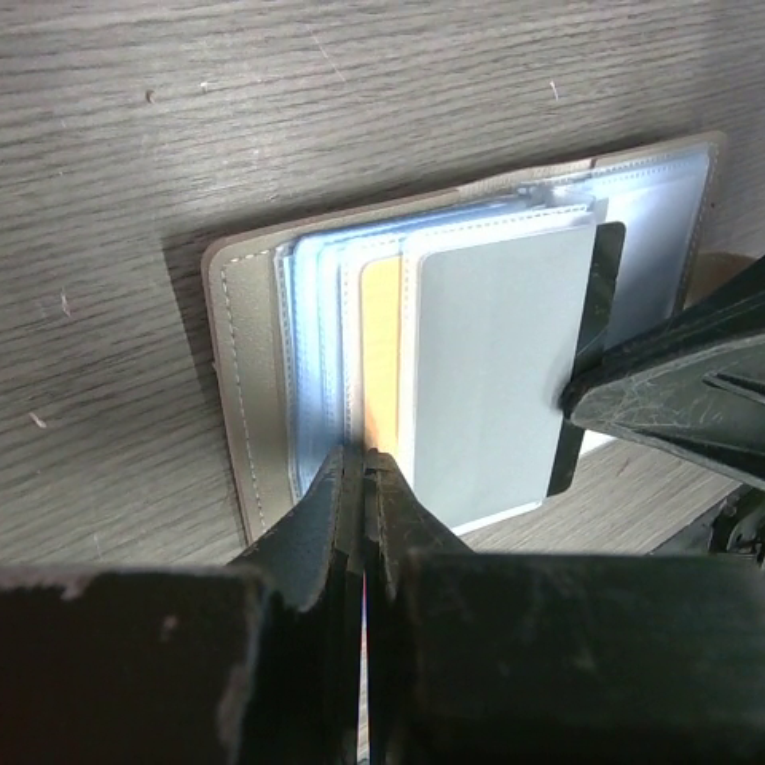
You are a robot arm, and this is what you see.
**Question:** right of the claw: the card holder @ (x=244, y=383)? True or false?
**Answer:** false

